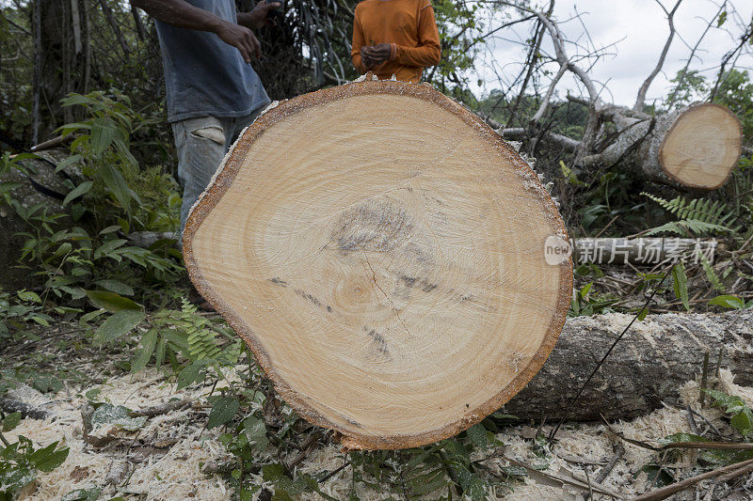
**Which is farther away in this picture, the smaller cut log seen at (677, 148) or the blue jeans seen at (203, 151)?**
the smaller cut log

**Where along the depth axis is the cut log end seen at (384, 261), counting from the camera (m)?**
about 0.973m

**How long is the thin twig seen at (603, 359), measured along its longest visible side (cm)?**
about 43.7cm

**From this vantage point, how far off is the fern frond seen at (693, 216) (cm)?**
about 217.7cm

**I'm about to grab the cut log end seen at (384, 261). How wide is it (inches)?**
about 26.0in

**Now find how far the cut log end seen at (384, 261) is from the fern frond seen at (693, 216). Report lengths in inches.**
about 68.4in

